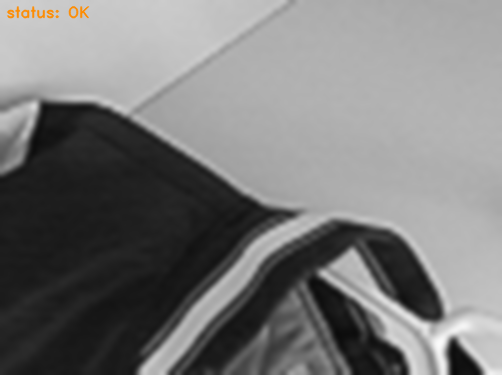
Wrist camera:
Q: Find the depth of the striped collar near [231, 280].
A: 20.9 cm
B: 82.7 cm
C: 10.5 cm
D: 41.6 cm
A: A
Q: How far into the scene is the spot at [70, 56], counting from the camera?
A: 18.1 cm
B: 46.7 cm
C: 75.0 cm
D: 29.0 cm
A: D
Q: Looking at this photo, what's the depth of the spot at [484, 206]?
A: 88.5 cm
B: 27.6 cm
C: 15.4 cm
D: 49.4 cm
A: B
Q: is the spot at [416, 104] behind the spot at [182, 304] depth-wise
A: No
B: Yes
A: B
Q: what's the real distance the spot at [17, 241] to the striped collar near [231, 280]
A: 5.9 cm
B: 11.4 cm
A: B
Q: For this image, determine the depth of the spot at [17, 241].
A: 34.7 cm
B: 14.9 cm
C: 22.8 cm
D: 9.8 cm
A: C
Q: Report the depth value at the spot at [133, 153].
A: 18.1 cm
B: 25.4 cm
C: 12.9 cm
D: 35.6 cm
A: B
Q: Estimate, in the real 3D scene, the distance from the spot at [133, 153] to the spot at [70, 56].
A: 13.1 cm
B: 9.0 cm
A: B
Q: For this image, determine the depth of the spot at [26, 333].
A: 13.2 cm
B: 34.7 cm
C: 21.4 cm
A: C
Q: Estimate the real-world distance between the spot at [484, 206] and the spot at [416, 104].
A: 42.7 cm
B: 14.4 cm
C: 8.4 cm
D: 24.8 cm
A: C
